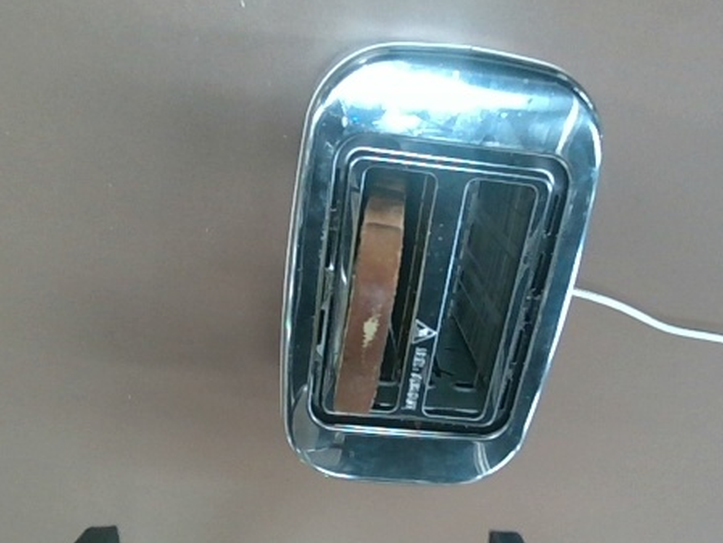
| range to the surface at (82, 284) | 0.514 m. |
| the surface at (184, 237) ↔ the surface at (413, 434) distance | 0.256 m. |
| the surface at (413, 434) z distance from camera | 0.365 m. |
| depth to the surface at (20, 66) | 0.458 m. |
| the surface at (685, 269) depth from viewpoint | 0.540 m. |
